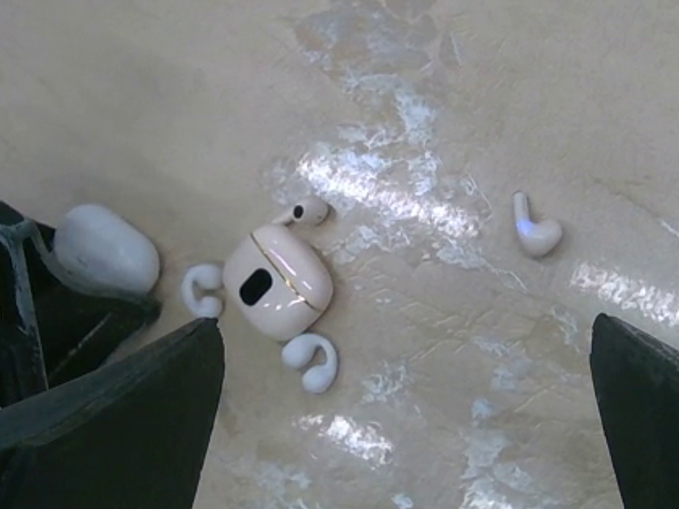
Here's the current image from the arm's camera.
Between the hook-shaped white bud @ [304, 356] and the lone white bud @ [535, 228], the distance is 0.12m.
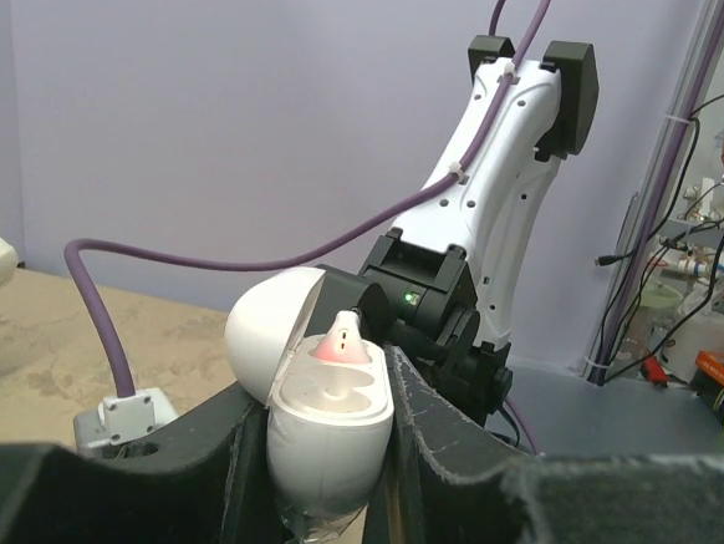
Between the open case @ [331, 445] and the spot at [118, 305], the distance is 0.79m.
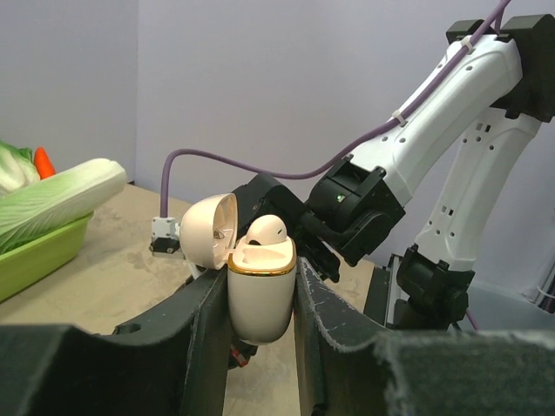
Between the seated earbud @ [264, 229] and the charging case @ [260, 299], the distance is 0.03m.
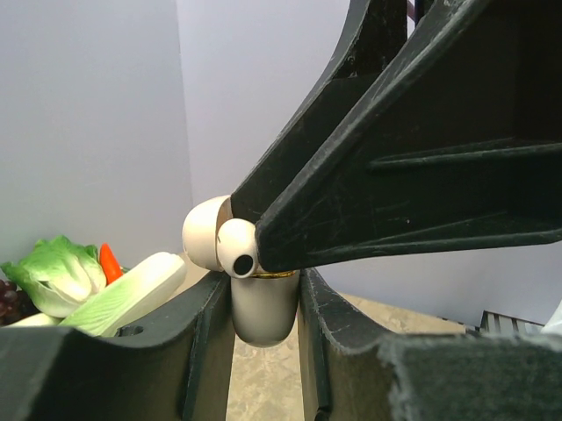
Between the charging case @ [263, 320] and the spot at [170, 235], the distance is 0.84m.
